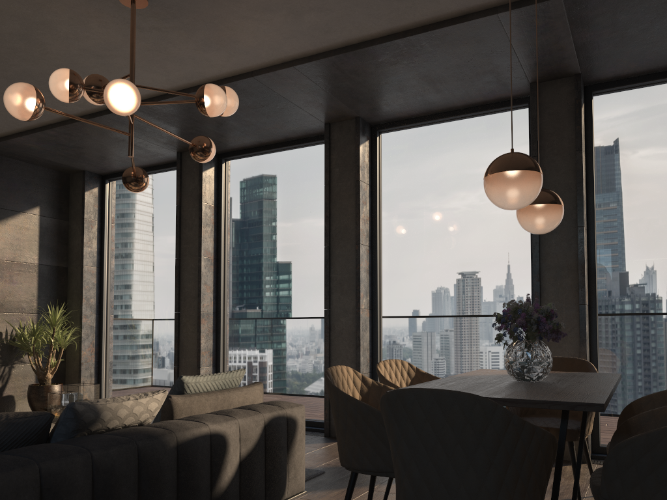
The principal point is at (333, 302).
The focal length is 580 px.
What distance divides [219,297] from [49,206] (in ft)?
8.55

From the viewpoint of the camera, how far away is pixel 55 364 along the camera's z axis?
663cm

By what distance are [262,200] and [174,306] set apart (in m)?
1.70

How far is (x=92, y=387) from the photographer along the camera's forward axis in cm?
451

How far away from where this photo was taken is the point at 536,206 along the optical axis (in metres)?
2.93

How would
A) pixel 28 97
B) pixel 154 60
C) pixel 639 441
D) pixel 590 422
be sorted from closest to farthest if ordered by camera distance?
pixel 639 441 → pixel 28 97 → pixel 590 422 → pixel 154 60

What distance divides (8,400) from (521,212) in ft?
20.2

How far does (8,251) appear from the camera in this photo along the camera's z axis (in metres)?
6.66

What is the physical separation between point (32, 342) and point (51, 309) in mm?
404

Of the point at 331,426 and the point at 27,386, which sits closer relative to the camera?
the point at 331,426

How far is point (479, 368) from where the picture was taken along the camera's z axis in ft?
16.6

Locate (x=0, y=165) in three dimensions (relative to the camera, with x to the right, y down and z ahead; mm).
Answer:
(-3818, -1574, 6604)

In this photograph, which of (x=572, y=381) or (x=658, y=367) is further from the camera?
(x=658, y=367)

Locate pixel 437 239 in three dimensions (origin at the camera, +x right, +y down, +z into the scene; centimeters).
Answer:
(96, -58, 529)

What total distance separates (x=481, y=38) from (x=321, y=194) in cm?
237

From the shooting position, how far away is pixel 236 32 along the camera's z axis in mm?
3959

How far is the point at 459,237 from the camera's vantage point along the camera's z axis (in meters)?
5.19

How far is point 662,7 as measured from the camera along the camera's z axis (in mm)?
3567

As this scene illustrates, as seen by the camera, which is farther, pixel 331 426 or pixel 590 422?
pixel 331 426

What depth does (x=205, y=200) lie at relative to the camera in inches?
249

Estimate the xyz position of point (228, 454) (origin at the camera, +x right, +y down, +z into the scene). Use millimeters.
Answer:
(-488, 710, 2685)

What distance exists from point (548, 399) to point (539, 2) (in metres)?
2.71

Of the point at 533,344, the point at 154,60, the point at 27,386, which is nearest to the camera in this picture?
the point at 533,344
